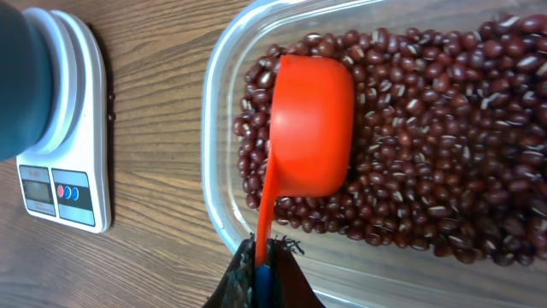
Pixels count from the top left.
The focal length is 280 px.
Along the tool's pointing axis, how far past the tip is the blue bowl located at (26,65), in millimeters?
Approximately 156 mm.
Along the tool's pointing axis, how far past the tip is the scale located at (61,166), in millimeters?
Approximately 175 mm.
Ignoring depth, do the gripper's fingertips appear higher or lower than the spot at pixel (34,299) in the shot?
Higher.
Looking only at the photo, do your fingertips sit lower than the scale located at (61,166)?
Yes.
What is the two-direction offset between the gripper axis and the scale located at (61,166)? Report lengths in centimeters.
21.4 cm to the left, 5.7 cm down.
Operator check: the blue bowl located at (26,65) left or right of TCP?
Left.
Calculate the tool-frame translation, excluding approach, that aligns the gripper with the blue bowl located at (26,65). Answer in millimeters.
197 mm to the left, 43 mm up.
